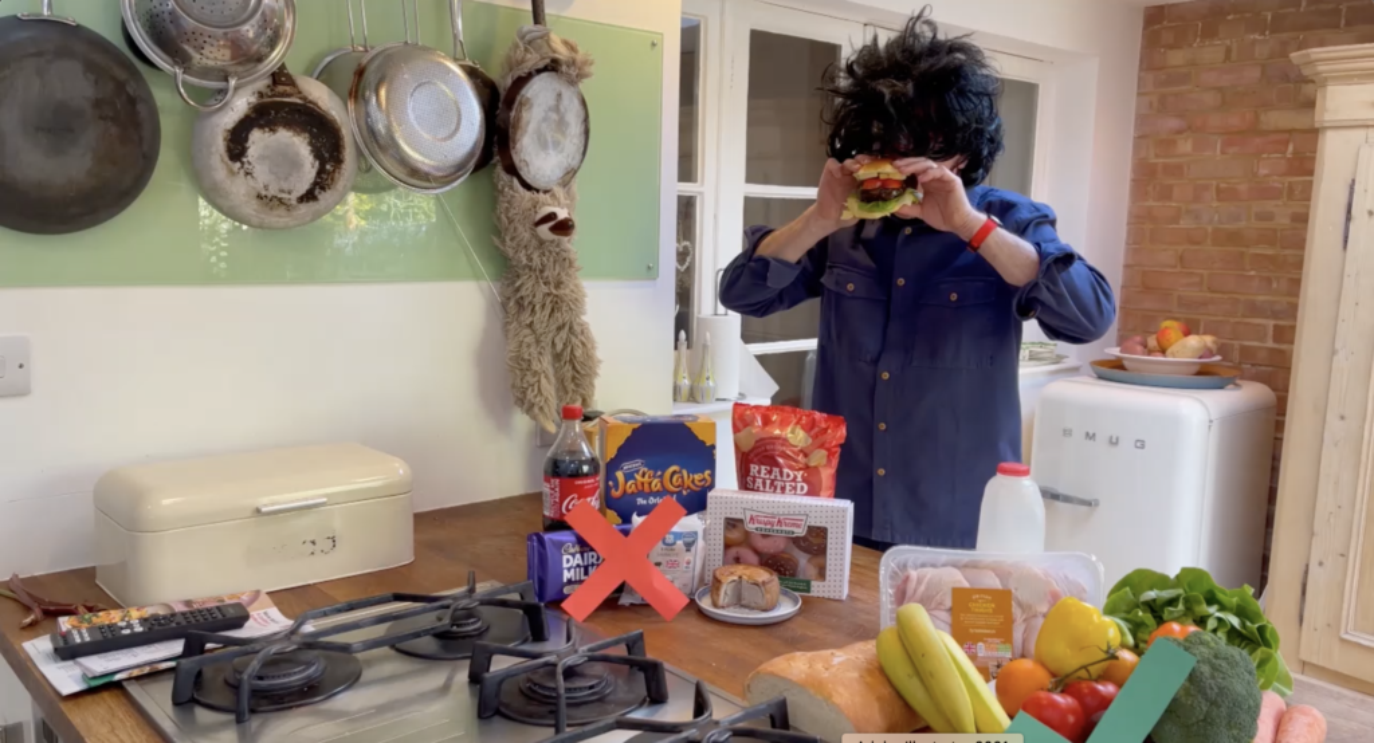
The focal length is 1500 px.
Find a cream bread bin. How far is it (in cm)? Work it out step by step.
Position in the image: (248, 521)
Edge pixels: (98, 539), (408, 504)
Apparent size = √((408 − 98)² + (539 − 504)²) = 312 px
Actual size ≈ 38.6 cm
Depth = focal length × actual size / apparent size = 1500 × 38.6 / 312 = 185.6 cm
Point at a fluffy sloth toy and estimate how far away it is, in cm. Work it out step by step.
Position in the image: (545, 263)
Edge pixels: (536, 26), (550, 431)
Apparent size = √((550 − 536)² + (431 − 26)²) = 405 px
Actual size ≈ 62.3 cm
Depth = focal length × actual size / apparent size = 1500 × 62.3 / 405 = 230.7 cm
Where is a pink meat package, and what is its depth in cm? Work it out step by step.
Position in the image: (990, 574)
Edge pixels: (878, 582), (1100, 588)
Apparent size = √((1100 − 878)² + (588 − 582)²) = 222 px
Actual size ≈ 24.0 cm
Depth = focal length × actual size / apparent size = 1500 × 24.0 / 222 = 162.2 cm
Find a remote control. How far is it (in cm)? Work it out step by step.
Position in the image: (148, 631)
Edge pixels: (53, 647), (247, 613)
Apparent size = √((247 − 53)² + (647 − 613)²) = 197 px
Actual size ≈ 21.6 cm
Depth = focal length × actual size / apparent size = 1500 × 21.6 / 197 = 164.5 cm
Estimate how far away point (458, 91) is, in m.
2.13
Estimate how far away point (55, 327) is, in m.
1.91
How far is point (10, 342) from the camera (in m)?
1.87
